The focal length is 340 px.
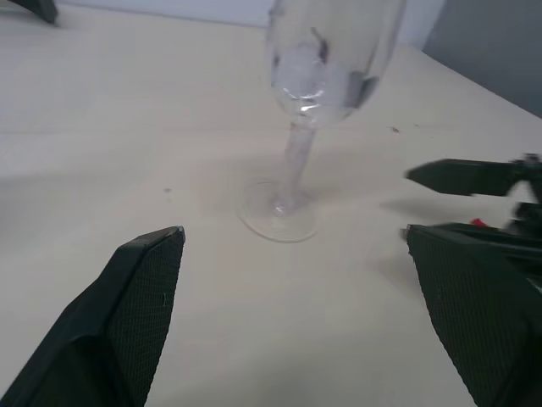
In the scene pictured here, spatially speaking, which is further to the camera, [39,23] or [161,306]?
[39,23]

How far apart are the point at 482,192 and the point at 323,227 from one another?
0.402ft

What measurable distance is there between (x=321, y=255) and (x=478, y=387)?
18.5cm

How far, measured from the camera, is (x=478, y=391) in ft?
0.23

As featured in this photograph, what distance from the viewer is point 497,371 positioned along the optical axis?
0.212 ft

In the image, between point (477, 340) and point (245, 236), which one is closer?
point (477, 340)

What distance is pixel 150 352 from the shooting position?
74mm

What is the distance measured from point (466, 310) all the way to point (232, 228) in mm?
194

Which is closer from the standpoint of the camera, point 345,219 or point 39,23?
point 345,219

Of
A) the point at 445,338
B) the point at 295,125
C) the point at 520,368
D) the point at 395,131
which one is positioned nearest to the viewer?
the point at 520,368

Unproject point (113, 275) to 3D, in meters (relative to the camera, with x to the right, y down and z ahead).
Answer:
(-0.032, 0.014, 0.068)

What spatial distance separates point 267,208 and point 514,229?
17.1 centimetres

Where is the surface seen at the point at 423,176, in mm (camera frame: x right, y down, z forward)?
(122, -23, 266)

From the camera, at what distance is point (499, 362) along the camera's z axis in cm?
6.4

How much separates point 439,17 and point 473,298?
923 mm

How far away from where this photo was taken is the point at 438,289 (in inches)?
3.41

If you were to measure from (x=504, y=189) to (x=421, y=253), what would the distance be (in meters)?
0.20

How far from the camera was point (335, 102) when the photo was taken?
19.3 cm

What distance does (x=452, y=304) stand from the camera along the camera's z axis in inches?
3.15

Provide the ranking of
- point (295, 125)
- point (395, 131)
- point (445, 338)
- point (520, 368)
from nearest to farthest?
1. point (520, 368)
2. point (445, 338)
3. point (295, 125)
4. point (395, 131)

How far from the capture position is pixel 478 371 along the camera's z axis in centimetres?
7.0

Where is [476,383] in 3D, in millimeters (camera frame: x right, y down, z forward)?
(44, 38, 70)

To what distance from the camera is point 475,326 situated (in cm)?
7.1
